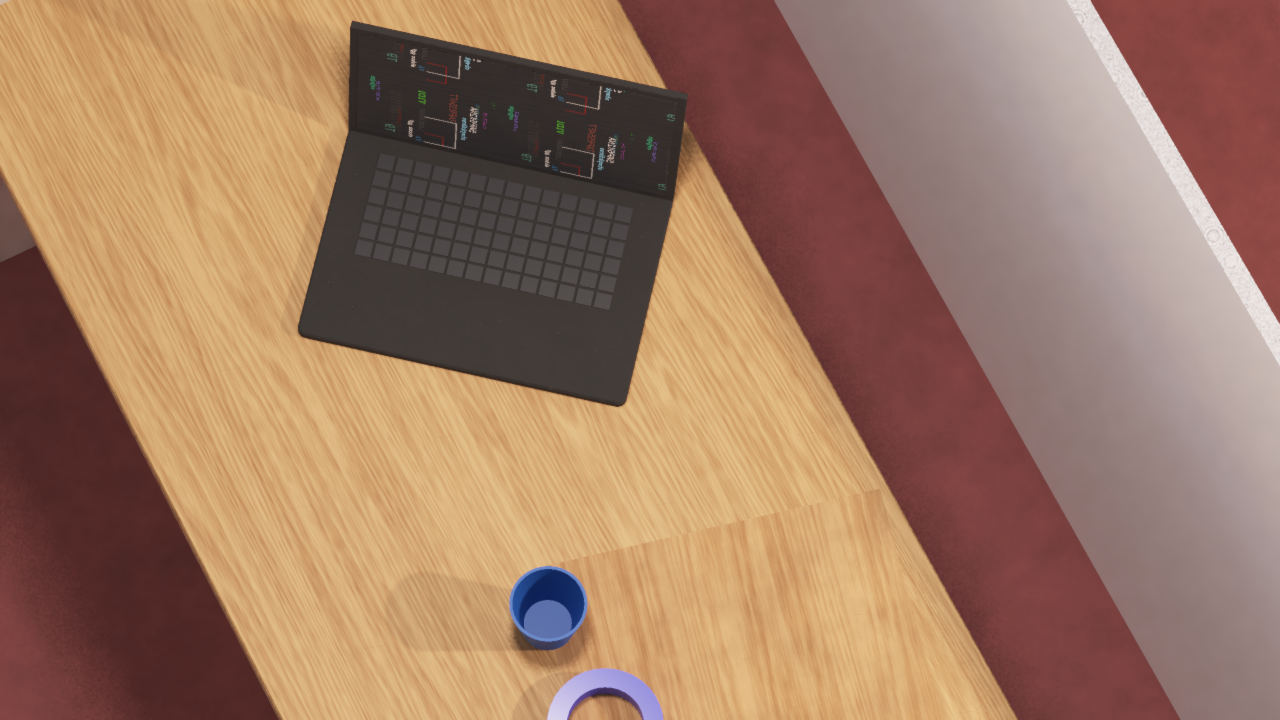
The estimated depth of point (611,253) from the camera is 5.20 m.
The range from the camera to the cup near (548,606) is 5.09 m.
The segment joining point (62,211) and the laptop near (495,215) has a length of 0.44 m.
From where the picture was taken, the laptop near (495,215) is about 5.20 m away.
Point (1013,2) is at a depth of 5.10 m.
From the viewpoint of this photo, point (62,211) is 5.21 m away.
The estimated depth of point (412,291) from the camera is 5.18 m.
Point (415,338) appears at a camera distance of 5.16 m.
